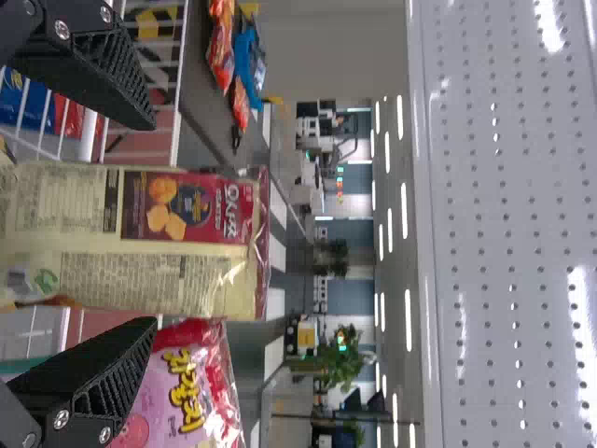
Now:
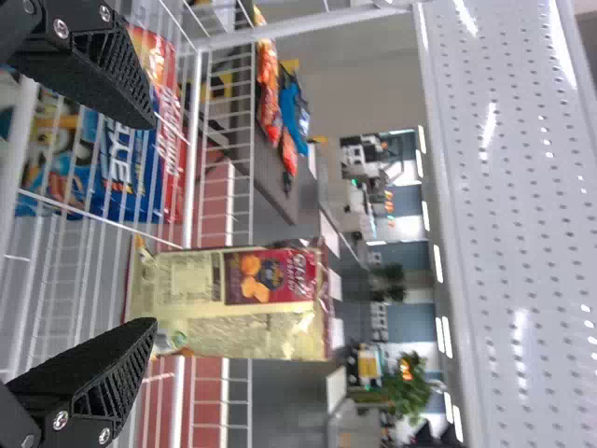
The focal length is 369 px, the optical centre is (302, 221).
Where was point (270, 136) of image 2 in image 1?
[220, 81]
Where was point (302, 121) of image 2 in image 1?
[258, 73]
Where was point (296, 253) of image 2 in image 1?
[228, 183]
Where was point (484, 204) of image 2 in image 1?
[465, 141]
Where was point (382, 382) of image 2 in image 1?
[319, 352]
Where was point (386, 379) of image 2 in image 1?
[323, 349]
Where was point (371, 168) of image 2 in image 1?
[325, 142]
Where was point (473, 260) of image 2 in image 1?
[446, 207]
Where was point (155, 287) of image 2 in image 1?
[11, 203]
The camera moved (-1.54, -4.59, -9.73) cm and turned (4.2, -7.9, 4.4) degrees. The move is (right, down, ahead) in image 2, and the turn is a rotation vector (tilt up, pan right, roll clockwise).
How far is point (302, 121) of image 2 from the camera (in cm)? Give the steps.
In image 1: (258, 73)
Lens distortion: small
With the camera's turn undone = (258, 73) rotated by (-4.2, 7.9, -4.4) degrees = (300, 106)
Parallax in y = 106 − 121 = -15 px
Pixels from centre = 106 − 221 = -115 px
Depth = (focal length × move down − pixels from centre × move ahead) / parallax = (369 × (-4.59) − (-115) × (-9.73)) / (-15) = (-1693.71 − 1118.95) / (-15) = -2812.66 / (-15) = 187.5 cm
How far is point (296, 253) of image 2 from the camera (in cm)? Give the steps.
In image 1: (228, 183)
Lens distortion: small
With the camera's turn undone = (228, 183) rotated by (-4.2, 7.9, -4.4) degrees = (278, 214)
Parallax in y = 214 − 253 = -39 px
Pixels from centre = 214 − 221 = -7 px
Depth = (focal length × move down − pixels from centre × move ahead) / parallax = (369 × (-4.59) − (-7) × (-9.73)) / (-39) = (-1693.71 − 68.11) / (-39) = -1761.82 / (-39) = 45.2 cm
